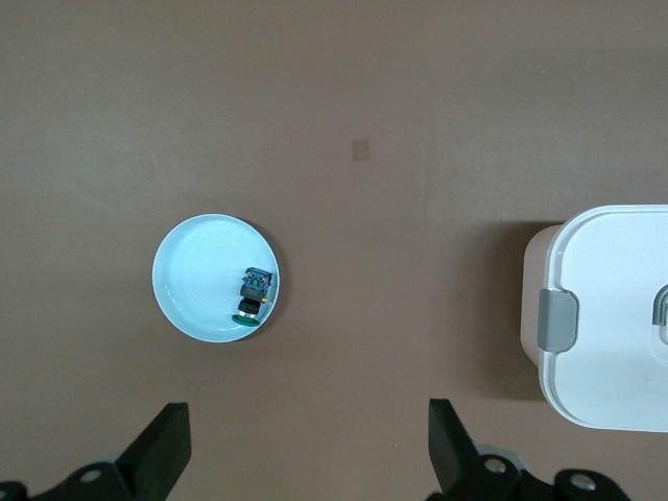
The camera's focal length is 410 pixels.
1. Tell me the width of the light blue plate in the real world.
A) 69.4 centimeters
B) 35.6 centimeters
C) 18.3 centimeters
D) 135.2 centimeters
C
